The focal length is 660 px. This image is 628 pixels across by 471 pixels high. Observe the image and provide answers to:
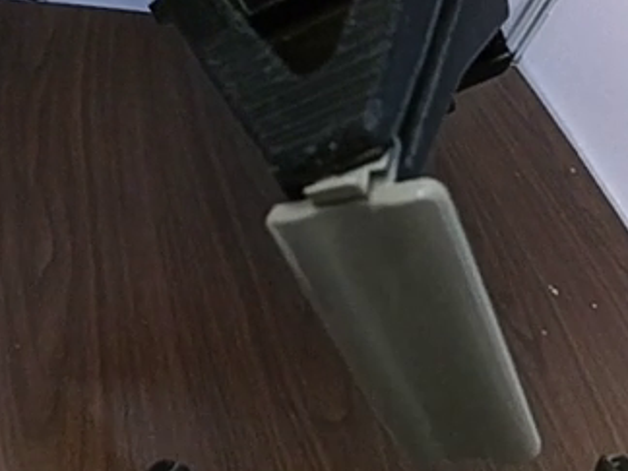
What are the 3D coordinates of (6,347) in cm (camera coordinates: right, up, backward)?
(-18.9, -7.3, -37.5)

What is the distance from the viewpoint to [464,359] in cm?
8.4

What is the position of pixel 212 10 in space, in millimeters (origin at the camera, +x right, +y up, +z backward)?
(-18, 37, -106)

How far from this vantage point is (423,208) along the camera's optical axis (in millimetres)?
74

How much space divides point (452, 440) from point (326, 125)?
0.050 meters

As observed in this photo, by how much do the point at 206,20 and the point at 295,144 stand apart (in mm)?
40

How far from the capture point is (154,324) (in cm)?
42.6

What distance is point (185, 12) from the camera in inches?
4.32

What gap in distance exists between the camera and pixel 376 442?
42.8cm

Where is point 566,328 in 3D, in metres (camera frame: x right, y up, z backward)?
(0.224, -0.088, -0.558)

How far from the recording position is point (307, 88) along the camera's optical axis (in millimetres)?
82

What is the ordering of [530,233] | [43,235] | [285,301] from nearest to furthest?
1. [43,235]
2. [285,301]
3. [530,233]

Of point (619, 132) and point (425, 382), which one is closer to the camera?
point (425, 382)

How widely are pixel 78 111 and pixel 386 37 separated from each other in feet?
1.596

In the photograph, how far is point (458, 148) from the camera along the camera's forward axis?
0.677 m

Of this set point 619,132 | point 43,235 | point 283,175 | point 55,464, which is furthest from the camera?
point 619,132

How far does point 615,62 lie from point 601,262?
279mm

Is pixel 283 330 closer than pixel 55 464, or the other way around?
pixel 55 464

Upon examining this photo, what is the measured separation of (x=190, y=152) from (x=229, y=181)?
0.138 feet

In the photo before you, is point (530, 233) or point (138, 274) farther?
point (530, 233)

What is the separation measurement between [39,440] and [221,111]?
13.24 inches

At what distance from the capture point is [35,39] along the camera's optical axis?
0.548 metres

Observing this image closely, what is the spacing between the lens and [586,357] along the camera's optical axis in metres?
0.544
